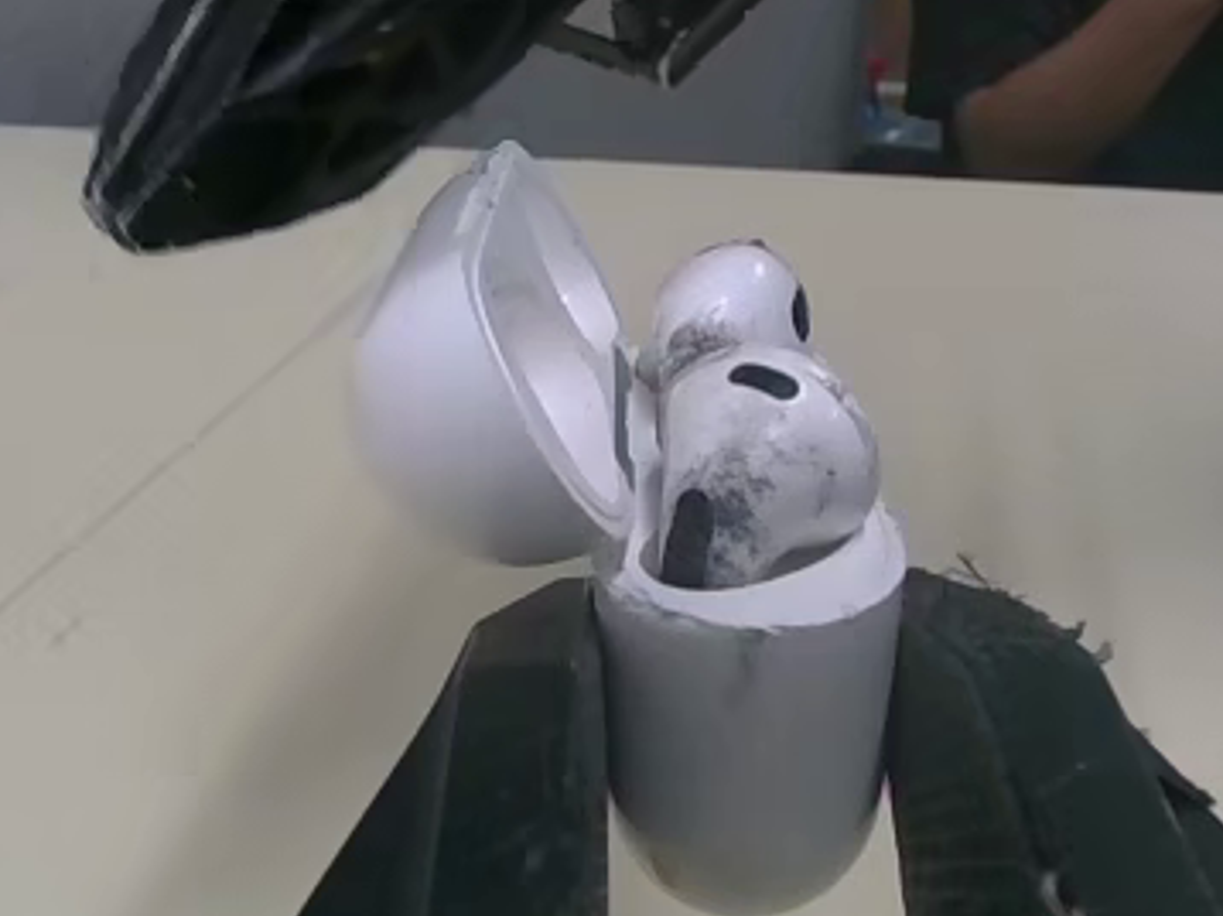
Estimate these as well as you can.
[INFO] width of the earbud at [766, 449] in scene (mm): 14
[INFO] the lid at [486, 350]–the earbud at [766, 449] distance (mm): 19
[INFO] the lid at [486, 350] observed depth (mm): 82
